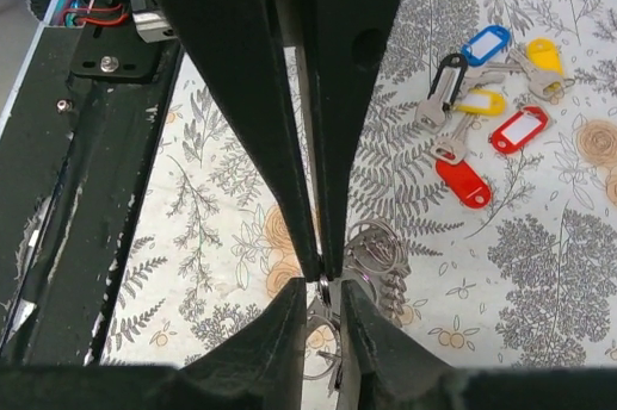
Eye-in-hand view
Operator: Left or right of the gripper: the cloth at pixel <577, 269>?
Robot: Right
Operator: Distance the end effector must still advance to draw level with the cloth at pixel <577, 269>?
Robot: 10.0 cm
